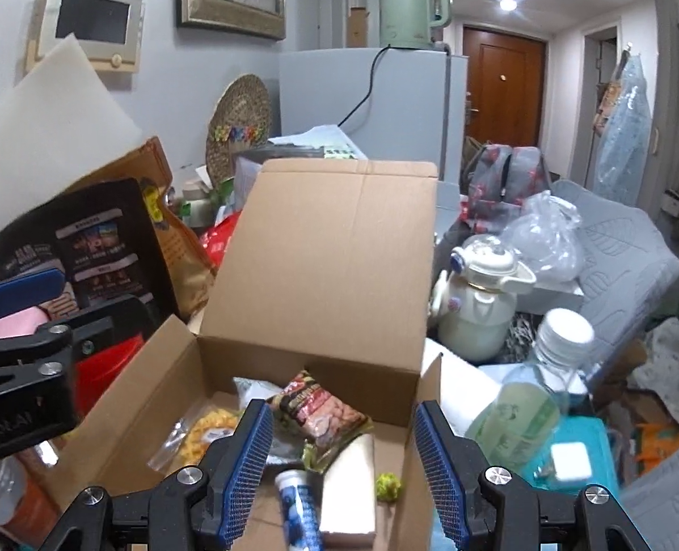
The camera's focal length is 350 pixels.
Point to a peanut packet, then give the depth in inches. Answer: (326, 410), 10.4 in
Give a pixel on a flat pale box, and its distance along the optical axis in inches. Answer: (351, 490), 9.5 in
